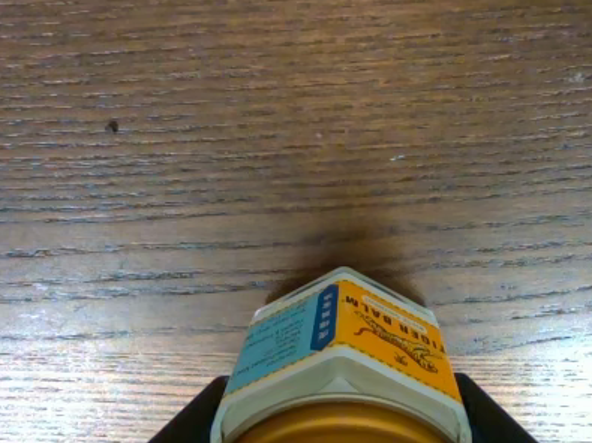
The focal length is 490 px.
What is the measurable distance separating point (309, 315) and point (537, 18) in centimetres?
6.7

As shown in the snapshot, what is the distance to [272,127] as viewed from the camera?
9.5 centimetres

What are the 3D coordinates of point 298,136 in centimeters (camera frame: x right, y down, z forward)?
(0.1, -1.6, 9.5)

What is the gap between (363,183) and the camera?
0.10 m

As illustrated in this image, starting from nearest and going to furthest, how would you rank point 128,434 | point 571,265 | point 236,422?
point 236,422, point 571,265, point 128,434

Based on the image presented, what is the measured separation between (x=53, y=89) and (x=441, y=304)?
89 millimetres

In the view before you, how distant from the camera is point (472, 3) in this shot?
3.27 inches

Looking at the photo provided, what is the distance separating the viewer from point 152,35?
0.303ft

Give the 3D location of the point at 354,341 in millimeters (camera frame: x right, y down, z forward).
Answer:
(10, 19, 78)

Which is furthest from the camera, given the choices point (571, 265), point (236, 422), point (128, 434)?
point (128, 434)

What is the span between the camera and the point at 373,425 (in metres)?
0.07

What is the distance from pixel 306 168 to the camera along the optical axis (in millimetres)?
97

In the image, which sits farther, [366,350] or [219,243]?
[219,243]

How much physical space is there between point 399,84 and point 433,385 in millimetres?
54

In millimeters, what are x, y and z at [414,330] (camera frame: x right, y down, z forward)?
(22, 20, 89)

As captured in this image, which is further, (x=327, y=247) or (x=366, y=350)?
(x=327, y=247)

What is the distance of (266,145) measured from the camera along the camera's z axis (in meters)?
0.10

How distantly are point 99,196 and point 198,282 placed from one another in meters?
0.03

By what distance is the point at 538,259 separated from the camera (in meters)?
0.10

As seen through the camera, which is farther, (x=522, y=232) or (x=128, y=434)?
(x=128, y=434)

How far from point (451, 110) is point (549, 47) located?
2.0cm

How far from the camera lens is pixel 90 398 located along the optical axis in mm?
122
